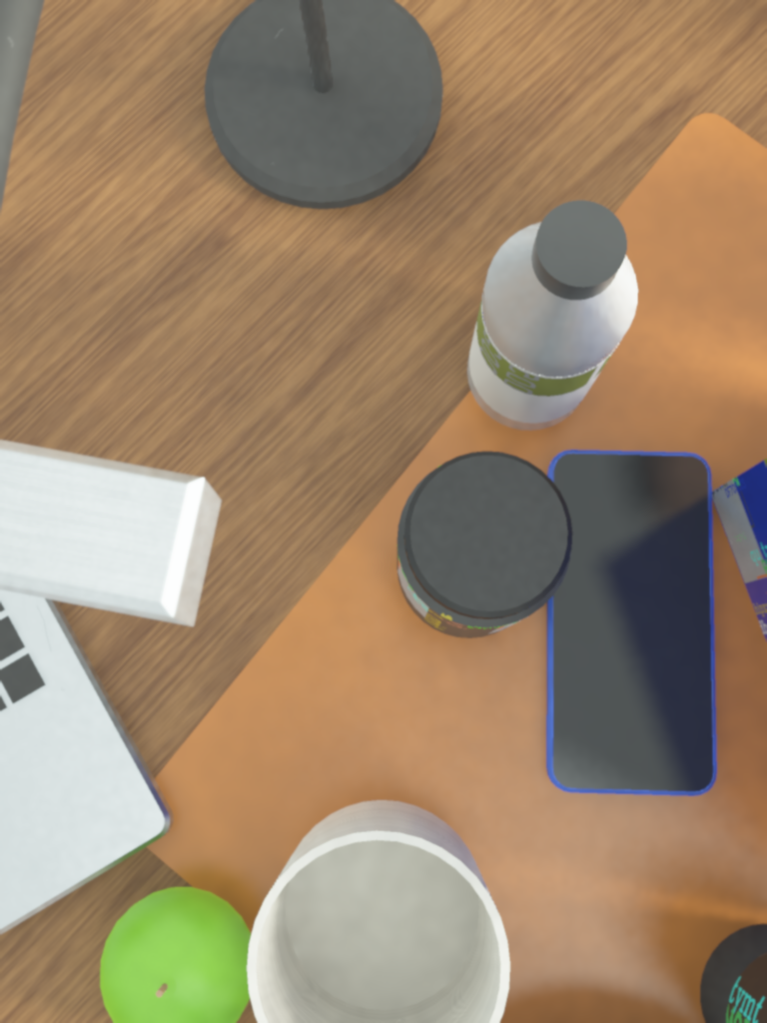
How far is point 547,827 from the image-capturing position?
19.46 inches

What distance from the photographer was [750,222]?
535 millimetres

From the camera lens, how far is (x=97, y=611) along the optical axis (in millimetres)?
512

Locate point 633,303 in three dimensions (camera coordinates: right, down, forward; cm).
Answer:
(9.1, -7.6, 41.6)

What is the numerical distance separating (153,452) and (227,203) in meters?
0.125

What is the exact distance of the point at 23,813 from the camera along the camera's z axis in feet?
1.595

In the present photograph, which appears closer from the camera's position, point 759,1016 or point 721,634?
point 759,1016

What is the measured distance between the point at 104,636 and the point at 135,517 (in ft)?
1.076

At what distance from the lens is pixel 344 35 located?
1.750 ft

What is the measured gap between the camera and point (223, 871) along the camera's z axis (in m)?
0.493

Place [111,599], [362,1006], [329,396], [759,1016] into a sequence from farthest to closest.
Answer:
[329,396] → [362,1006] → [759,1016] → [111,599]

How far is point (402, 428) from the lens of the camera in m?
0.523

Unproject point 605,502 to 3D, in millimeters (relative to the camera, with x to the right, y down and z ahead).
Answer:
(99, -4, 507)

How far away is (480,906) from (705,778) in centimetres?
11.1

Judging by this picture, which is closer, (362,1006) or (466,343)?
(362,1006)

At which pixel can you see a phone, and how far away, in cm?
(633, 627), 49.9 cm

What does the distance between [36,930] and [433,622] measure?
219 mm

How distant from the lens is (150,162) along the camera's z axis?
54.4cm
